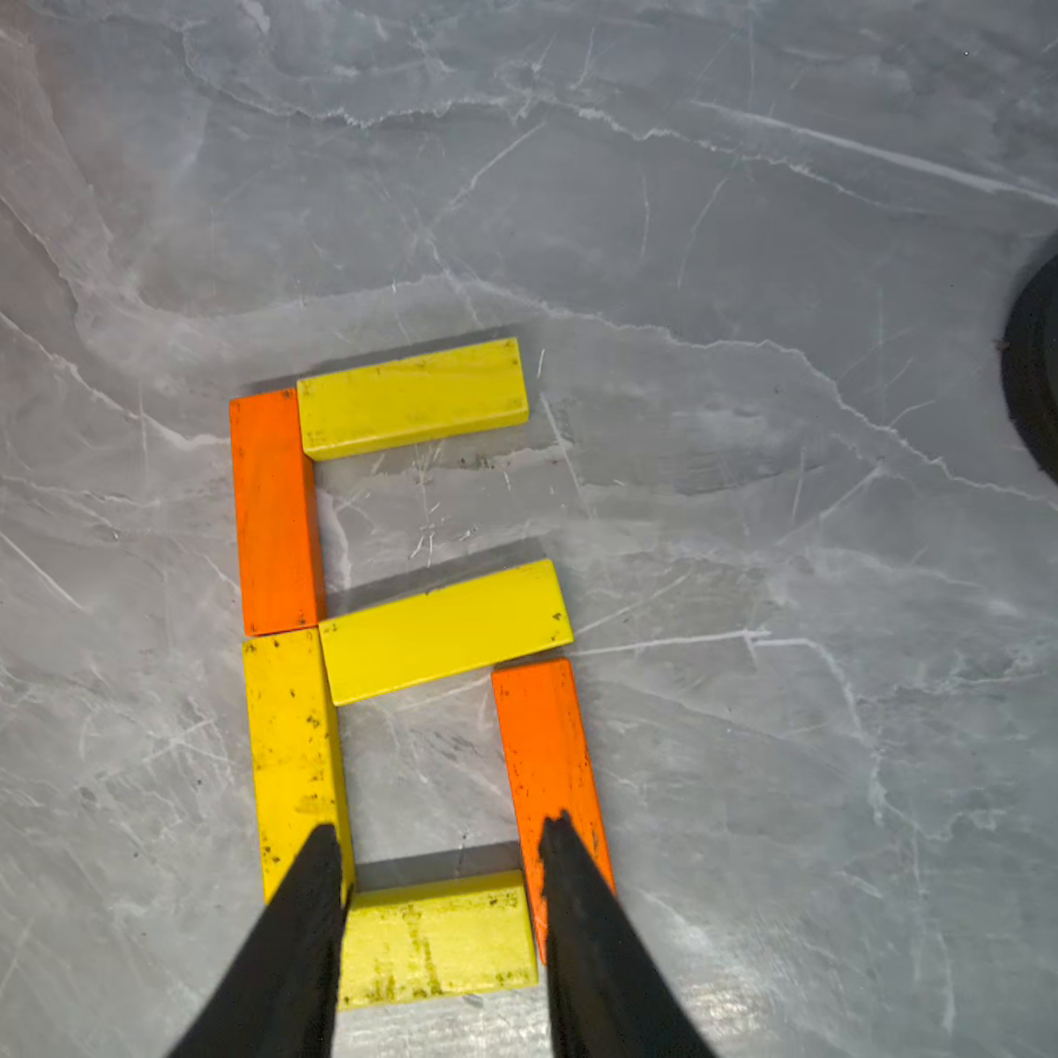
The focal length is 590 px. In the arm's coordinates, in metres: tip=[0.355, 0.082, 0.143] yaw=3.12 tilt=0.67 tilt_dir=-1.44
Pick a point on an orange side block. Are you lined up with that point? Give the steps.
Orange side block: pixel (544, 750)
Going straight down, the gripper lands at: (489, 736)
Error right in the picture ≈ 0.020 m
Error up in the picture ≈ -0.002 m
Picture right, in the arm's axes = (cos(yaw), sin(yaw)) = (cos(3.12), sin(3.12)) = (-1.000, 0.022)
Picture up, in the arm's axes = (-sin(yaw), cos(yaw)) = (-0.022, -1.000)
Move = error right * picture right + error up * picture up = 0.020 * (-1.000, 0.022) + (-0.002) * (-0.022, -1.000) = (-0.020, 0.002) m
Goal = tip + move = (0.355, 0.082) + (-0.020, 0.002) = (0.335, 0.084) m
Length of the move = sqrt((-0.020)^2 + 0.002^2) = 0.02010 m
Lined up (within 0.02 m)? 0.02010 >= 0.02, so no
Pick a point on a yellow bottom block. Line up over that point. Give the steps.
Yellow bottom block: pixel (438, 942)
Going straight down, the gripper lands at: (489, 736)
Error right in the picture ≈ -0.017 m
Error up in the picture ≈ -0.060 m
Picture right, in the arm's axes = (cos(yaw), sin(yaw)) = (cos(3.12), sin(3.12)) = (-1.000, 0.022)
Picture up, in the arm's axes = (-sin(yaw), cos(yaw)) = (-0.022, -1.000)
Move = error right * picture right + error up * picture up = -0.017 * (-1.000, 0.022) + (-0.060) * (-0.022, -1.000) = (0.018, 0.060) m
Goal = tip + move = (0.355, 0.082) + (0.018, 0.060) = (0.373, 0.142) m
Length of the move = sqrt(0.018^2 + 0.060^2) = 0.063 m
Lined up already (within 0.02 m)? 0.063 >= 0.02, so no
